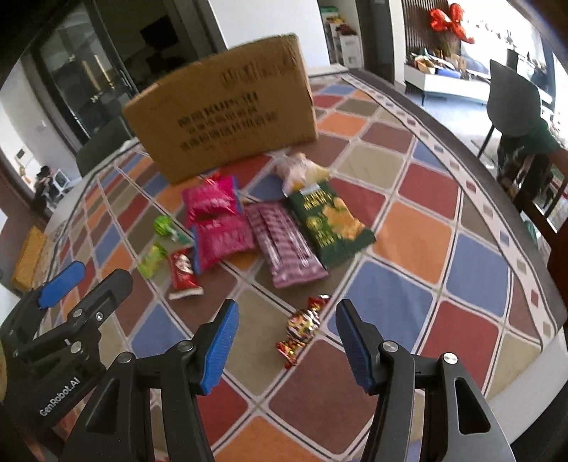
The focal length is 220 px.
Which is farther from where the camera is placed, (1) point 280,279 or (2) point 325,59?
(2) point 325,59

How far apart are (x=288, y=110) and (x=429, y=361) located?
27.2 cm

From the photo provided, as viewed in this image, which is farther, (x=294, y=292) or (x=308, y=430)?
(x=294, y=292)

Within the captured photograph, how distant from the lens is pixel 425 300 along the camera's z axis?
14.5 centimetres

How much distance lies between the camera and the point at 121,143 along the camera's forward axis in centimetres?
66.6

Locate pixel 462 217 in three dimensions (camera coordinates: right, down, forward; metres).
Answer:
(0.181, -0.028, 0.172)

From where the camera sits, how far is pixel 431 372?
0.200 feet

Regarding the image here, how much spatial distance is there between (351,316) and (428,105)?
8.231 feet

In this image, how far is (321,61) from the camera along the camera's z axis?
103.2 cm

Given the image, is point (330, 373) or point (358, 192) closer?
point (330, 373)

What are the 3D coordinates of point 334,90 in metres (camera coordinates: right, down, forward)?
(0.102, -0.334, 0.379)

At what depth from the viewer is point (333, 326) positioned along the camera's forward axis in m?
0.155

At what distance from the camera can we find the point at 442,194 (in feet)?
0.627

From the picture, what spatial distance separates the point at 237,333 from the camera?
0.167 meters

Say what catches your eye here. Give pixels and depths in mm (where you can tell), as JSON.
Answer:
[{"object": "yellow cushion", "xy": [28, 256]}, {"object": "red-gold wrapped candy", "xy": [302, 327], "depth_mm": 145}]

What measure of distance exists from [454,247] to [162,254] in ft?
0.999

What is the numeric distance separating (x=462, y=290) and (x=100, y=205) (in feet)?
2.123

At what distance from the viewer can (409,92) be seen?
1.723 metres
